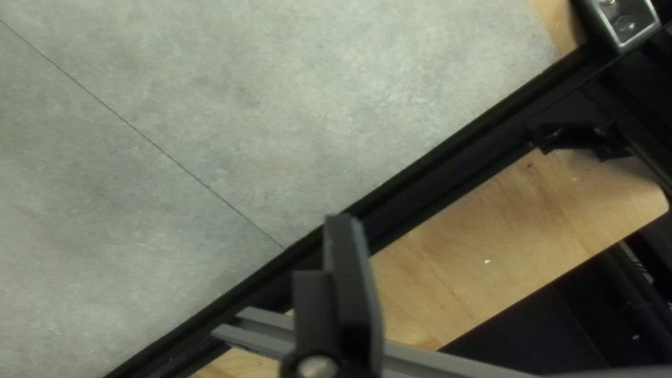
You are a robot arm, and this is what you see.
Question: I'd like to know which is nearer the camera: the black rail at column 447, row 167 or the wooden plank at column 510, row 236.
Answer: the black rail

Question: Let me know the depth of the spot at pixel column 95, row 263.
Answer: around 32.1 cm

Question: Estimate the distance that separates the wooden plank at column 510, row 236 and the black rail at column 447, row 167.
Answer: around 8.5 cm

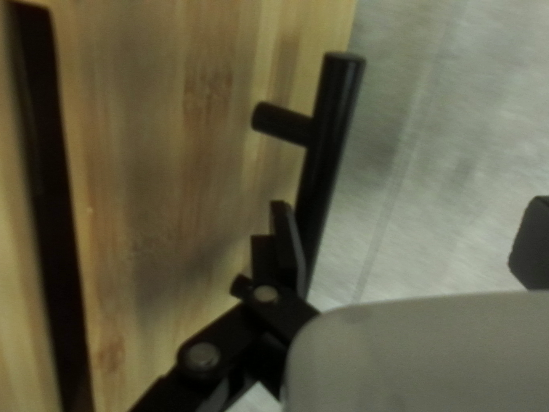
Question: I'd like to know which is nearer the camera: the spot at pixel column 435, row 109 or the spot at pixel column 273, row 343.
Answer: the spot at pixel column 273, row 343

Question: Let me know the depth of the spot at pixel column 17, row 274.
Answer: around 10.1 cm

Question: Estimate the distance that separates the spot at pixel column 254, row 311 and the spot at pixel column 387, row 115.
Answer: around 13.5 cm

